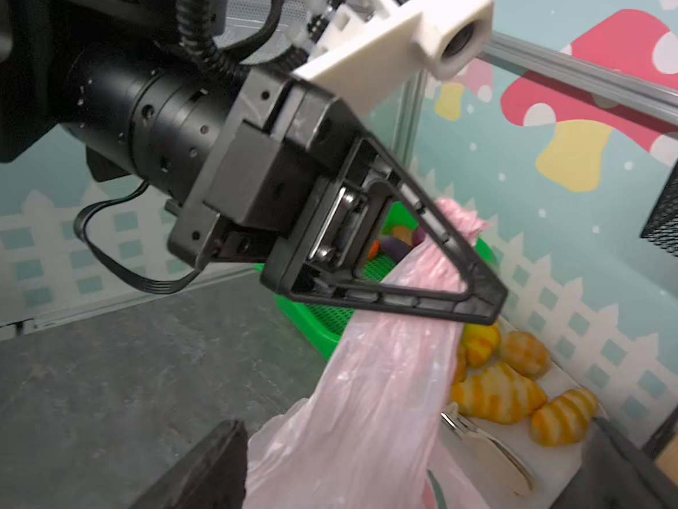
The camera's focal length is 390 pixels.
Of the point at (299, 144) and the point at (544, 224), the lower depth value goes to the point at (299, 144).
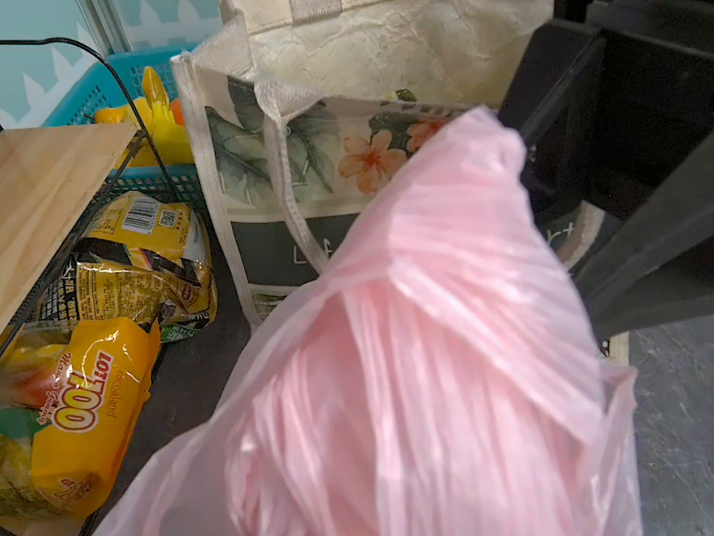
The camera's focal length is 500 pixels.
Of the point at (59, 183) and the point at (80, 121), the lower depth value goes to the point at (59, 183).
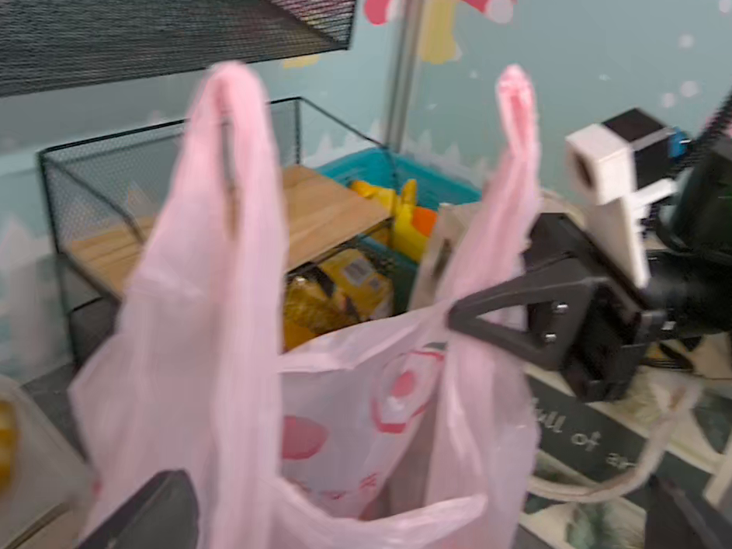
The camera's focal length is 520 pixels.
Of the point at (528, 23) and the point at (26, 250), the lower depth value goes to the point at (26, 250).
